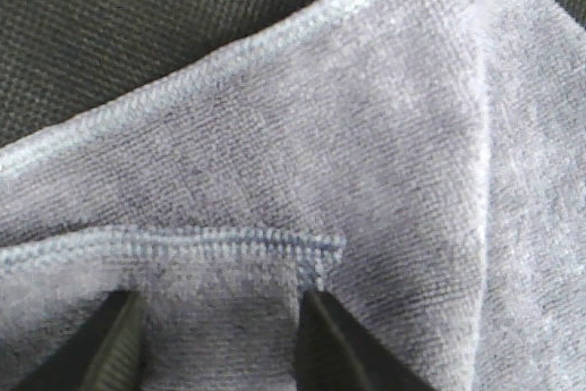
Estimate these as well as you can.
Operator: How far must the end effector move forward until its tips are level with the folded hem located at (201, 241) in cm? Just the number.
Robot: 1.0
Operator: camera image wise should i go up or down to be aiming at the folded hem located at (201, 241)
Robot: up
